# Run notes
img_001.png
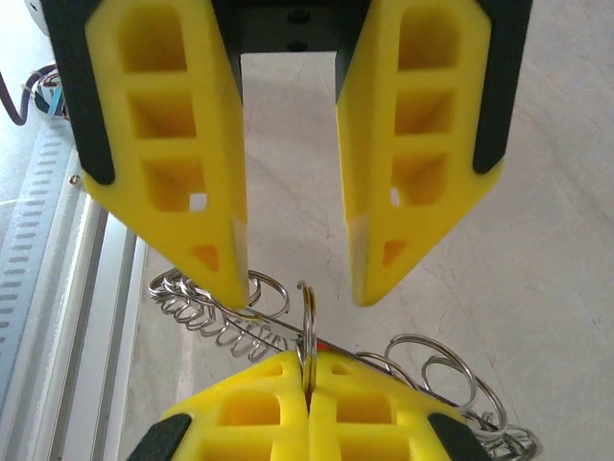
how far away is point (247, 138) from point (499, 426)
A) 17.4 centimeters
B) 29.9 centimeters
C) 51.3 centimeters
B)

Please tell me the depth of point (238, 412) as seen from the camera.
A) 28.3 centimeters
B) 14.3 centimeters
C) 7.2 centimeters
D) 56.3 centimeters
C)

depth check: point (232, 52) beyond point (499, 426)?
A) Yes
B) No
B)

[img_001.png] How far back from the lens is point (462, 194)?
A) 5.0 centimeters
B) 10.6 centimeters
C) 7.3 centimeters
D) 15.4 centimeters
C)

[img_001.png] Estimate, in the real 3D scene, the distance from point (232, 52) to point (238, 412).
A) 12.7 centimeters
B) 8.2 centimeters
B)

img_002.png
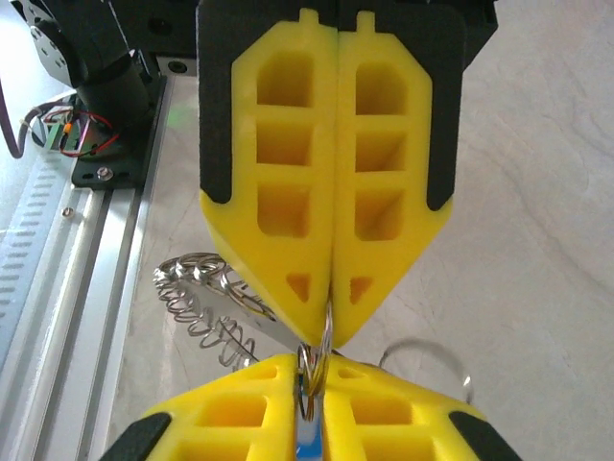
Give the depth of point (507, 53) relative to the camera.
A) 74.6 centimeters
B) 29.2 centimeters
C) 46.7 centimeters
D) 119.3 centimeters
C)

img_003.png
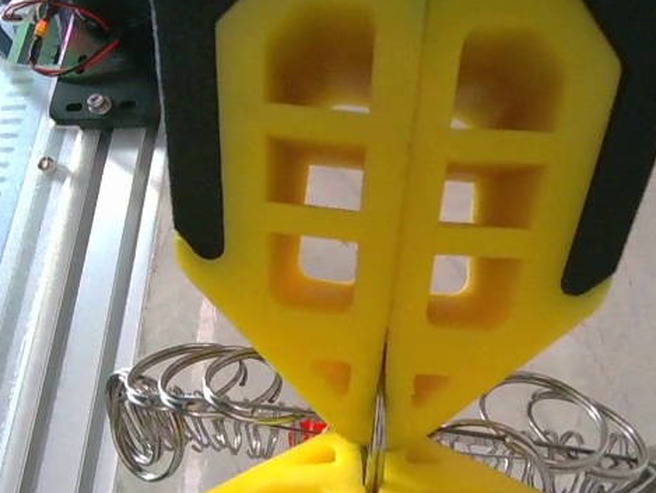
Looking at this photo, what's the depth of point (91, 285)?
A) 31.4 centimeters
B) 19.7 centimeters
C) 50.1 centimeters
A)

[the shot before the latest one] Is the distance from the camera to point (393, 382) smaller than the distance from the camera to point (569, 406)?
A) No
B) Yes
B)

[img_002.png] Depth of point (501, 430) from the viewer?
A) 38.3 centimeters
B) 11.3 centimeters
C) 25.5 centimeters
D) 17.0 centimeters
C)

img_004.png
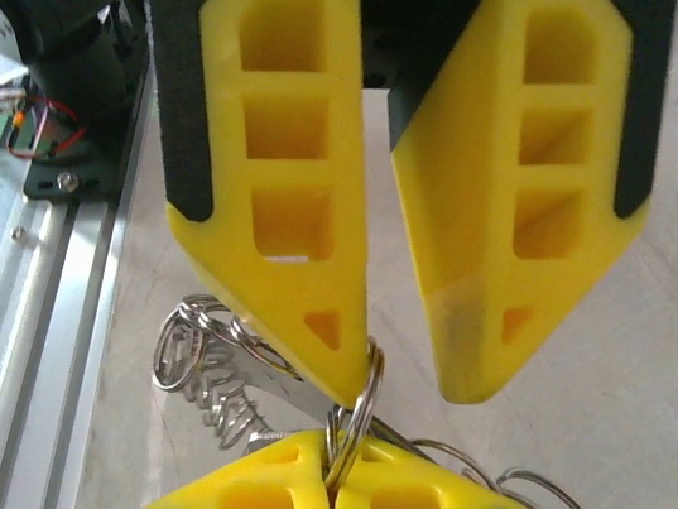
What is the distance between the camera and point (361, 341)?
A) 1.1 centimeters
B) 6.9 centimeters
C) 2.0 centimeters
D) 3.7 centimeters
B)

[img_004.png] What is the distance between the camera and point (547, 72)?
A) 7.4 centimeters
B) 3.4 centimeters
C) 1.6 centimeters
A)

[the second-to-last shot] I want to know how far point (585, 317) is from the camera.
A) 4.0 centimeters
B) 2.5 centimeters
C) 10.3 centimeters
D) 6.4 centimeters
D)

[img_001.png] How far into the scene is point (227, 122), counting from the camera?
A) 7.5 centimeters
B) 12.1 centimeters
A)

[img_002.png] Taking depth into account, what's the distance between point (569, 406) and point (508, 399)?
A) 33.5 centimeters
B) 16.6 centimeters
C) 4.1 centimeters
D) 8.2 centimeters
C)

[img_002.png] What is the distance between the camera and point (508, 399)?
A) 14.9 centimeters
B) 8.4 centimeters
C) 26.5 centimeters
C)

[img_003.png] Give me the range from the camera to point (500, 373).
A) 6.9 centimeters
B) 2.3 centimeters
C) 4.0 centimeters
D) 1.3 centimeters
A)

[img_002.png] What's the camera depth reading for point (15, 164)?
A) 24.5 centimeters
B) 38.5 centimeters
B)

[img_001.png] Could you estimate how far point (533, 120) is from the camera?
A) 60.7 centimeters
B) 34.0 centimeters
B)

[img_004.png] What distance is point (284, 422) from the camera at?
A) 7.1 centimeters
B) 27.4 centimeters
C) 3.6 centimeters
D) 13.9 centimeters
B)

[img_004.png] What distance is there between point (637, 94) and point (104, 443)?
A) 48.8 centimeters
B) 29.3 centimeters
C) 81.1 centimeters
B)

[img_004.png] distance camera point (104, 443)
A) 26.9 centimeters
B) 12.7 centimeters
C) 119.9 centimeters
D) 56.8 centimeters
A)

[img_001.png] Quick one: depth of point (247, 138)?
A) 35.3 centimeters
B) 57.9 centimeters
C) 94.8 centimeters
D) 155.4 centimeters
A)

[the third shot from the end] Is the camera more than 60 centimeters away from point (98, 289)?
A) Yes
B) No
B)

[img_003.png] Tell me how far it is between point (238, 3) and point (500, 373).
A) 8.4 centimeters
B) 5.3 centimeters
B)

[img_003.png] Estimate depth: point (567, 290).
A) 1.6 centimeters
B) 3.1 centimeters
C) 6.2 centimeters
C)

